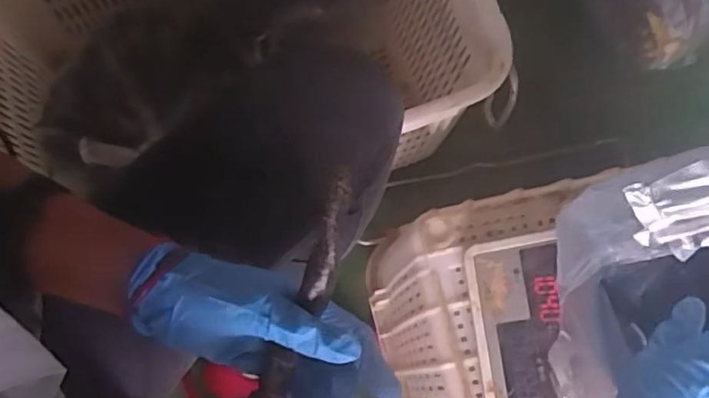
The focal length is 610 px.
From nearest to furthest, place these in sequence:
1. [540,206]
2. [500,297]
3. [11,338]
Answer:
[11,338] → [500,297] → [540,206]

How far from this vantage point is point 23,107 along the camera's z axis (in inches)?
32.78

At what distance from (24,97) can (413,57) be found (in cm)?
55.0

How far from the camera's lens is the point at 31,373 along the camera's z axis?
0.33 metres

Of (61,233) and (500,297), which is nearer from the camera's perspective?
(61,233)

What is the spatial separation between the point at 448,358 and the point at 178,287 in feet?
1.02

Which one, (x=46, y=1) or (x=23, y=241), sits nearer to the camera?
(x=23, y=241)

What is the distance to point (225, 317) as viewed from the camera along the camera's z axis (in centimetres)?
35.0

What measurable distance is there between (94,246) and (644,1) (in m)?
0.85

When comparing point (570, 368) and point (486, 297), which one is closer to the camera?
point (570, 368)

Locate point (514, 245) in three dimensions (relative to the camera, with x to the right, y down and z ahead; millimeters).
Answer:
(149, 44, 572)

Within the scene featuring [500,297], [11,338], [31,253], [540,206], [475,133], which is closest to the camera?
[11,338]

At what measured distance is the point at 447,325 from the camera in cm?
59.2

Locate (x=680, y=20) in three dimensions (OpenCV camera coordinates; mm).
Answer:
(478, -261, 903)

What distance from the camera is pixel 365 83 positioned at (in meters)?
0.48

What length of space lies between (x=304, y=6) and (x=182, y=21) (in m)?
0.17

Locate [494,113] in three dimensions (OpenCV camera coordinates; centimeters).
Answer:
(16.9, -10.3, 74.1)

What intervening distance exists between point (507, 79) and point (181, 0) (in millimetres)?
430

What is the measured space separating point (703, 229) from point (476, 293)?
32.4 cm

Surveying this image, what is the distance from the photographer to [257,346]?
0.39 m

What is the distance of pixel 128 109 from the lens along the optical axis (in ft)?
2.58

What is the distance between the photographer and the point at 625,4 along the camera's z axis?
930mm

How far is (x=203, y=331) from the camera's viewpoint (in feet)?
1.21
